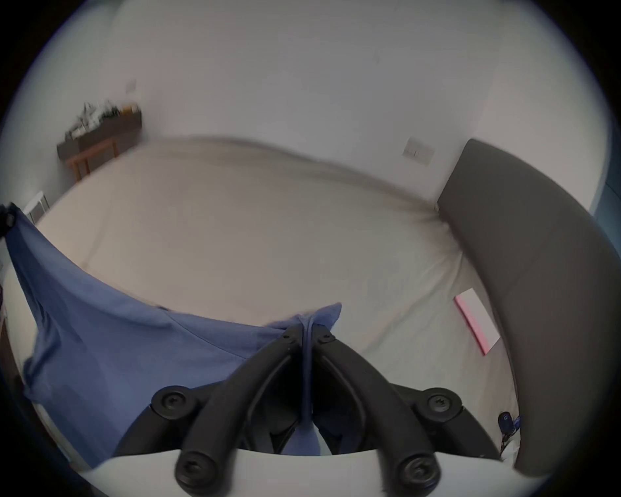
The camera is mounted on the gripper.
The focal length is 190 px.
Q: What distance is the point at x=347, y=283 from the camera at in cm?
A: Its depth is about 40.6 cm.
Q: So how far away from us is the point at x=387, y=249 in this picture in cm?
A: 53.2 cm.
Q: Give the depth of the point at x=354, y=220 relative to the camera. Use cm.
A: Depth: 59.8 cm.
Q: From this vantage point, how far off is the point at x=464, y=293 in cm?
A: About 46.9 cm from the camera.
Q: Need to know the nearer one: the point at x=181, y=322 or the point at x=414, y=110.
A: the point at x=181, y=322
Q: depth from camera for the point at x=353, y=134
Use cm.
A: About 87.1 cm from the camera.
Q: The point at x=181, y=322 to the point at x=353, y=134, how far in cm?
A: Straight line: 106.5 cm.
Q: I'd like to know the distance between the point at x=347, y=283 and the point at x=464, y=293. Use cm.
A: approx 43.7 cm
